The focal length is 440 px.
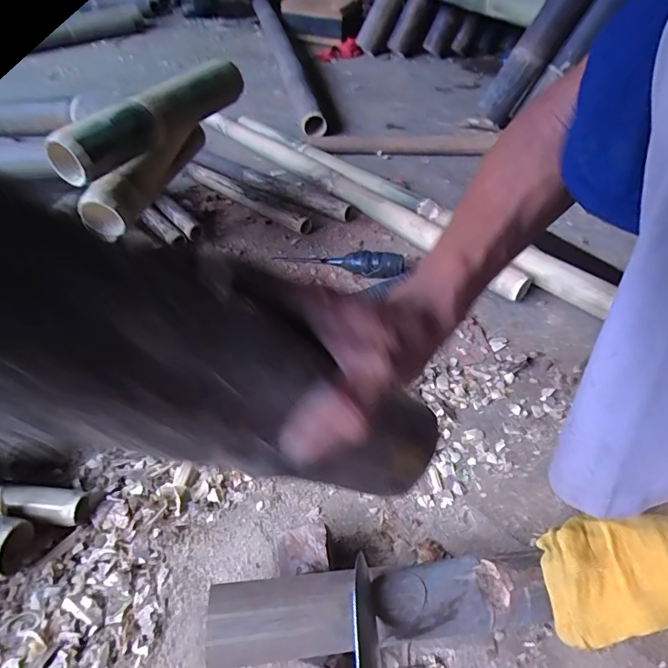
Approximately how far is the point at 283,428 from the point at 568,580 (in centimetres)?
28.7

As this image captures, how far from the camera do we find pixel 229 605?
0.306m

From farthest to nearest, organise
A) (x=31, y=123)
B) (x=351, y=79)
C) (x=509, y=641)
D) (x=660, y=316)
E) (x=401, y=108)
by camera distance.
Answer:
(x=351, y=79)
(x=401, y=108)
(x=31, y=123)
(x=509, y=641)
(x=660, y=316)

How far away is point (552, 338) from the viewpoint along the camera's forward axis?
58.6cm

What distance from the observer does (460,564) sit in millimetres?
344

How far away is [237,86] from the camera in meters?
0.554

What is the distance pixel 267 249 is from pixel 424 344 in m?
0.506

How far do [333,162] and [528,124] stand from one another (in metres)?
0.566

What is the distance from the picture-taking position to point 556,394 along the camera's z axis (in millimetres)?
528

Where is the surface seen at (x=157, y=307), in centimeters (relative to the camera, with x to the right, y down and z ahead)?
(-5.4, -0.8, 13.3)

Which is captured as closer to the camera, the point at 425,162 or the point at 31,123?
the point at 31,123

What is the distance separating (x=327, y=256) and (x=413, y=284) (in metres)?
0.434

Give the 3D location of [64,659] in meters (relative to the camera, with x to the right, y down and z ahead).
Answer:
(-0.207, 0.249, 0.337)

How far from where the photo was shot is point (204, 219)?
72.2 centimetres

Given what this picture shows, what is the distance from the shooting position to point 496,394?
1.726 ft

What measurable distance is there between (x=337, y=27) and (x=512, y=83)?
701 millimetres

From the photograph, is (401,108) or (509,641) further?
(401,108)

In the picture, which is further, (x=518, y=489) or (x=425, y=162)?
(x=425, y=162)

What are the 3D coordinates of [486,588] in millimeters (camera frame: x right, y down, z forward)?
(116, 193, 332)

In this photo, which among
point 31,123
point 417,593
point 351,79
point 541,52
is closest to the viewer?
point 417,593

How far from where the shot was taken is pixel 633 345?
0.187 m

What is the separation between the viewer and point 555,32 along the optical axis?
0.859m
